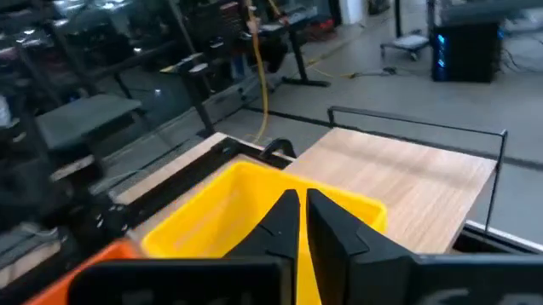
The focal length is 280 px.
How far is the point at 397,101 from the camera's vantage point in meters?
2.572

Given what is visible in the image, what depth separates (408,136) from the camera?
206.0 cm

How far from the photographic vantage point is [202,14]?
233.7 cm

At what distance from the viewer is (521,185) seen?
4.655 ft

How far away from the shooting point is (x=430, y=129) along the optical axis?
81.16 inches

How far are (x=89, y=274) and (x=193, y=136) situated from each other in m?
3.266

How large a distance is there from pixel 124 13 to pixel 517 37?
4.163m

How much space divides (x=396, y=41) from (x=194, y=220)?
12.937ft

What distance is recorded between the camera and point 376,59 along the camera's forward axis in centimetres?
360.6

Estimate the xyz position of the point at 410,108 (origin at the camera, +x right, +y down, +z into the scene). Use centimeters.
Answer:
(122.8, -38.8, 240.3)

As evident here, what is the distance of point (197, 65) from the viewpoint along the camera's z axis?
2532 mm

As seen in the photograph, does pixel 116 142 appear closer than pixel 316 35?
Yes

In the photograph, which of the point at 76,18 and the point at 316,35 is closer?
the point at 76,18

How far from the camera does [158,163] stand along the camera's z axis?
2875mm

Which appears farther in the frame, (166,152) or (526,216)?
(166,152)

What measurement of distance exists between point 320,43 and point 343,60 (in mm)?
1225

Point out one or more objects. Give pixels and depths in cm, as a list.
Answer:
- yellow basket (229, 211): 27.1 cm

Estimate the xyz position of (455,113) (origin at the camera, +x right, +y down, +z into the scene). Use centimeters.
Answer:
(145.8, -30.8, 213.7)
